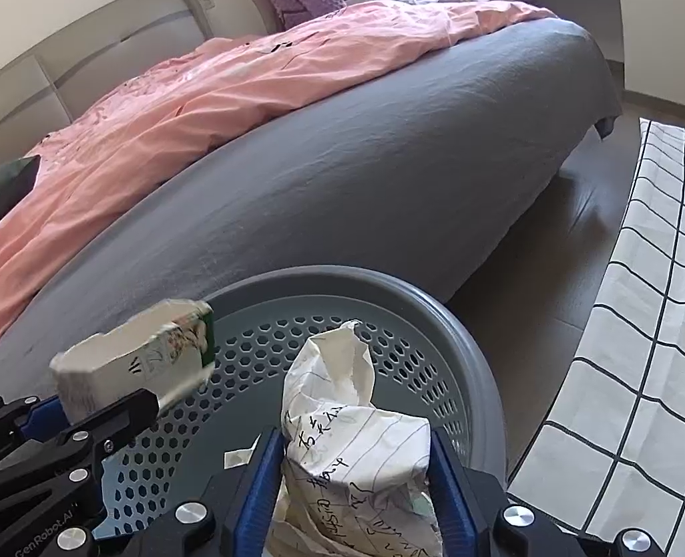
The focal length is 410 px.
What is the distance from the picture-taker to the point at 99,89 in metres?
1.698

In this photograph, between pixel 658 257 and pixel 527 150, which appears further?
pixel 527 150

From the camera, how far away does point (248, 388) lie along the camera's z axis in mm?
329

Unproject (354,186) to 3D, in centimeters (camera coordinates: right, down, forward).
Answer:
(1.2, -9.4, 41.1)

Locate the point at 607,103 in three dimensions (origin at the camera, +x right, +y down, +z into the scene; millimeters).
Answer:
(691, -492, 855)

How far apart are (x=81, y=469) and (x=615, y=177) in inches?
54.54

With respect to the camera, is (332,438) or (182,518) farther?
(332,438)

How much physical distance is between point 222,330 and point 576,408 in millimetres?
244

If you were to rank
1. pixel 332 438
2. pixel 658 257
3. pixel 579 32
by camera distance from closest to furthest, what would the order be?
pixel 332 438
pixel 658 257
pixel 579 32

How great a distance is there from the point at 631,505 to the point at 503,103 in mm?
564

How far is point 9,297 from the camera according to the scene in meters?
0.368

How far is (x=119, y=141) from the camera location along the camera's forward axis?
21.32 inches

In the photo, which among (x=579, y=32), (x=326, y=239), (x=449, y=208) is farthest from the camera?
(x=579, y=32)

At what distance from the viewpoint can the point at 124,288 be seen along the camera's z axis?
32.9cm

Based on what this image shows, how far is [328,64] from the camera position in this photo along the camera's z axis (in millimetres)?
536

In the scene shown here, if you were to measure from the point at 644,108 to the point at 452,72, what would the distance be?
149.1 cm

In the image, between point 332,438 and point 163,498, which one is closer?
point 332,438

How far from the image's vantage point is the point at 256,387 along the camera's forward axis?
33.1 cm

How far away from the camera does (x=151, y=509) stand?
0.244 m

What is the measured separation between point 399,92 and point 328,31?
1.560 feet

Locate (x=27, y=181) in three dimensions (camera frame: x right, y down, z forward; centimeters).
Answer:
(-53.4, -18.7, 53.5)

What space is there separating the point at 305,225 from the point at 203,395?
0.586 ft

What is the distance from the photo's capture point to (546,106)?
633 millimetres
